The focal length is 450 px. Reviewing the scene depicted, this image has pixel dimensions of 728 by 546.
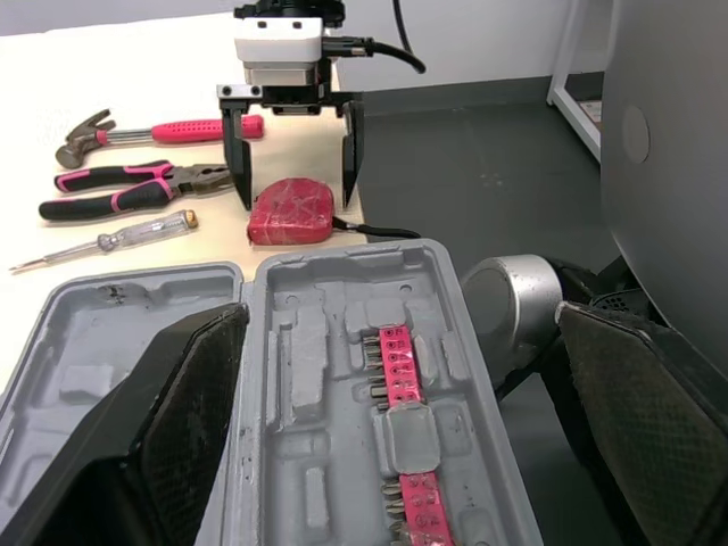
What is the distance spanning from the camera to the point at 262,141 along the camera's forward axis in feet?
1.320

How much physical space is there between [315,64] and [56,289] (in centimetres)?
20.6

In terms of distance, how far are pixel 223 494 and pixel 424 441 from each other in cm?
9.2

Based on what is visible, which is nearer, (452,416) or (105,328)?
(452,416)

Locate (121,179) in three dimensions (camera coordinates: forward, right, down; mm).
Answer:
(368, -202, -79)

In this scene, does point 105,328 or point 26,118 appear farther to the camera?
point 26,118

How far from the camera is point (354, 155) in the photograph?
0.321m

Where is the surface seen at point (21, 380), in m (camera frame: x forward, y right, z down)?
(0.234, -0.182, 0.056)

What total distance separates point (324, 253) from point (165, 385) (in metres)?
0.219

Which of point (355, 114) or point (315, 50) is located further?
point (355, 114)

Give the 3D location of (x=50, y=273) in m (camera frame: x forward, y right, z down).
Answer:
(0.311, -0.221, -0.001)

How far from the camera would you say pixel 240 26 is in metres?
0.237

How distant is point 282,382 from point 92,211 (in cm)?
22.6

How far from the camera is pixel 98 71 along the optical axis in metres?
0.519

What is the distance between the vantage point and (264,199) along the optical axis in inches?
12.80

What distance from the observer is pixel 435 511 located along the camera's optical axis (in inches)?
7.33

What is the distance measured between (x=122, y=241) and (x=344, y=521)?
0.251 meters

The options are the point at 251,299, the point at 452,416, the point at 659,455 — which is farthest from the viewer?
the point at 251,299

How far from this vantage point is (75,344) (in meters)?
0.260

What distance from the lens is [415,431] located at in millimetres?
207

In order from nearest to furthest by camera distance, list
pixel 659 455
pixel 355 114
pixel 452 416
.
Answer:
pixel 659 455, pixel 452 416, pixel 355 114

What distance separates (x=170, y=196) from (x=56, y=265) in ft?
0.307

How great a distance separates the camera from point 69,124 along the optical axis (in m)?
0.443
